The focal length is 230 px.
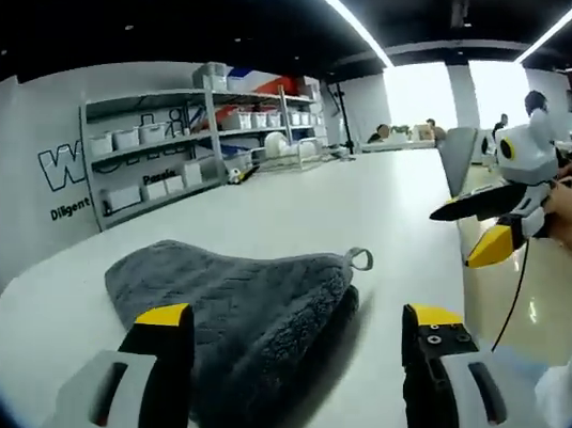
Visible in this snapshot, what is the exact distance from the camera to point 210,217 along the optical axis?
64.2 cm

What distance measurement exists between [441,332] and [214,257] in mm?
269

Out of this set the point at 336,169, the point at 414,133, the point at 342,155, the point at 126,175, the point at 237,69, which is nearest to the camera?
the point at 336,169

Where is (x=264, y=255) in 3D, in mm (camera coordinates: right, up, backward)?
(-32, -63, -336)

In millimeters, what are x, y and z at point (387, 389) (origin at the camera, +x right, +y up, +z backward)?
(64, -114, -102)

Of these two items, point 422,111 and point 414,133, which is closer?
point 414,133

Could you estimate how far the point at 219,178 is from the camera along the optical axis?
2.558 m

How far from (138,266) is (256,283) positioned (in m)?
0.212

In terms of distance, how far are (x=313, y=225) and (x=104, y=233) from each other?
930 millimetres

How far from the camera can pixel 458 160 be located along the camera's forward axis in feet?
2.190

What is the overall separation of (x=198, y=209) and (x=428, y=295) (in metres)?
0.772

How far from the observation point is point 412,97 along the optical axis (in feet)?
15.581

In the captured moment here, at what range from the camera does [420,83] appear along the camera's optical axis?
175.97 inches

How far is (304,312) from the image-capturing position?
5.25 inches

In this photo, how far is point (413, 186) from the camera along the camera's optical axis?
0.540 m

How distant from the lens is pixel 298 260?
0.197 meters

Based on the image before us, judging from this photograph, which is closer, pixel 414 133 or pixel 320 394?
pixel 320 394
